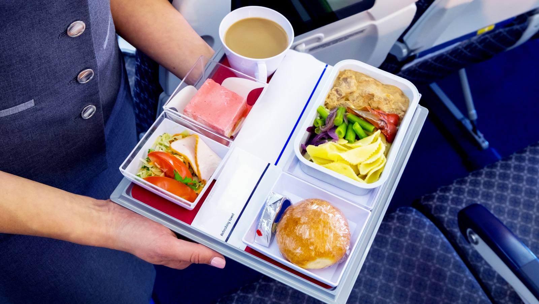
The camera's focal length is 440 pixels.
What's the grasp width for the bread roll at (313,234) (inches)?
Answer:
3.2 inches
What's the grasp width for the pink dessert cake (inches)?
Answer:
2.6 inches
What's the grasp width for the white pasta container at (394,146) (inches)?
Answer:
4.6 inches
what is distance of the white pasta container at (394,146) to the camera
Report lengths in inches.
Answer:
21.0 inches
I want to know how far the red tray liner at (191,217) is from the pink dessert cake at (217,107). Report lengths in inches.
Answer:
5.2 inches
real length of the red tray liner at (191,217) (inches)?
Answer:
9.9 inches
